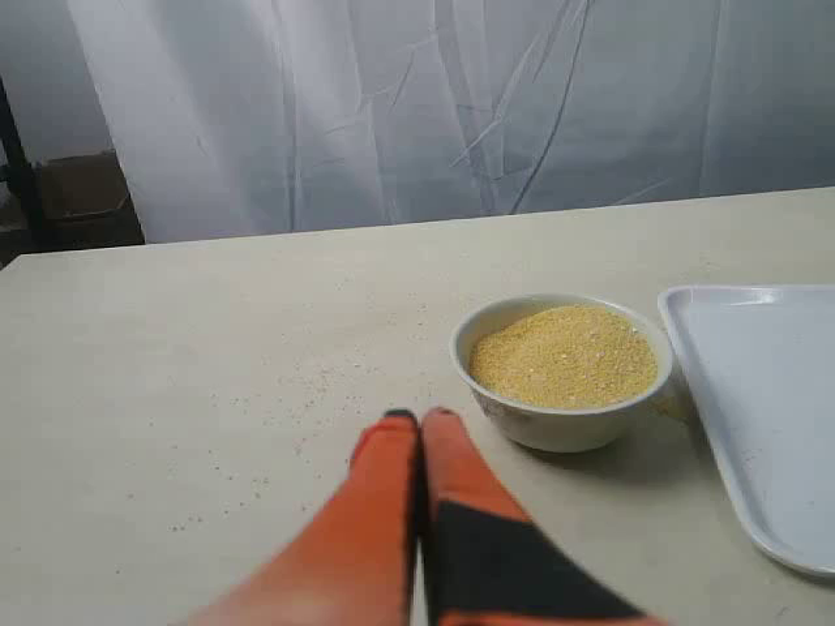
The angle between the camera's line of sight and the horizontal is 31°.
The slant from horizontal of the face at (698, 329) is 0°.
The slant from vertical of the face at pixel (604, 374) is 86°.
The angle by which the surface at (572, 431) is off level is 72°.
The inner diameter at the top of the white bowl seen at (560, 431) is 0.119 m.
